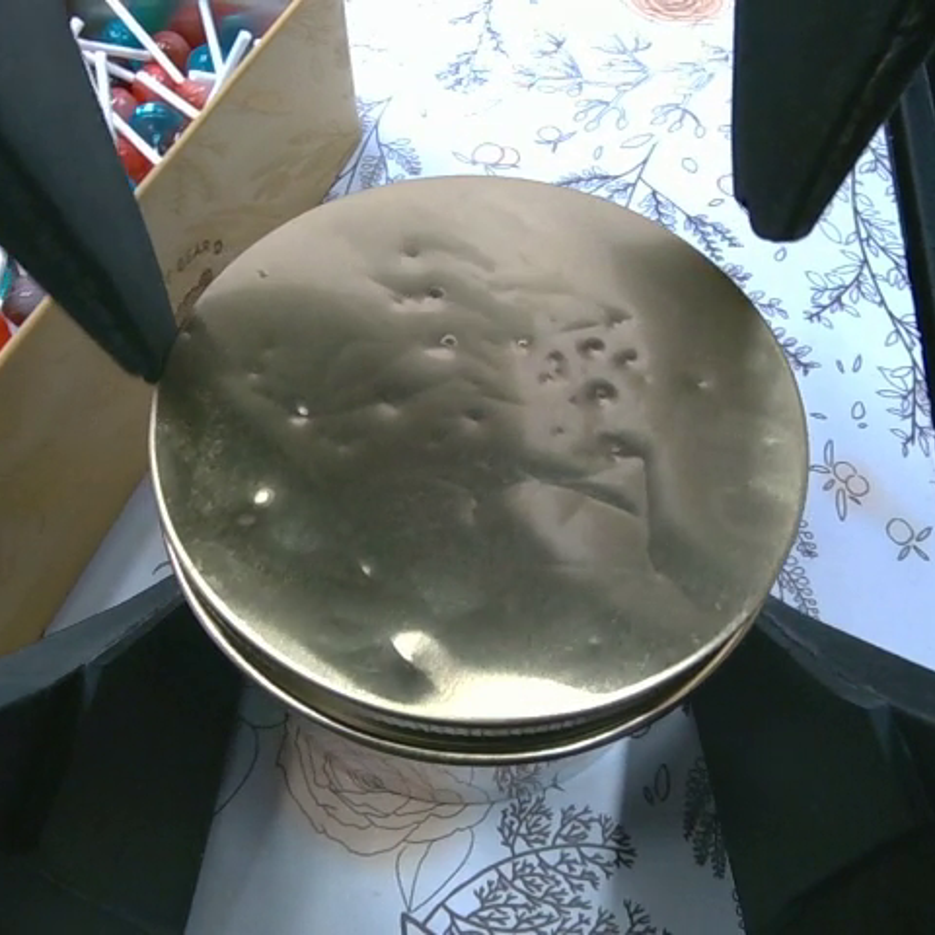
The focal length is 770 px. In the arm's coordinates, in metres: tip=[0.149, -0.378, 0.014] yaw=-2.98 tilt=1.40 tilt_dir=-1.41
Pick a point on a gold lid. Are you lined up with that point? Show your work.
Gold lid: at (480, 443)
Spot straight below the gripper: (464, 566)
Error right in the image ≈ 0.000 m
Error up in the image ≈ -0.010 m (measured parallel to the ground, though from here the point appears above the landing spot)
Image right, in the arm's axes = (cos(yaw), sin(yaw)) = (cos(-2.98), sin(-2.98)) = (-0.987, -0.161)
Image up, in the arm's axes = (-sin(yaw), cos(yaw)) = (0.161, -0.987)
Move = error right × image right + error up × image up = 0.000 × (-0.987, -0.161) + (-0.010) × (0.161, -0.987) = (-0.002, 0.010) m
Goal = tip + move = (0.149, -0.378) + (-0.002, 0.010) = (0.147, -0.368) m
Length of the move = √((-0.002)² + 0.010²) = 0.010 m
Lined up (within 0.02 m)? 0.010 < 0.02, so yes
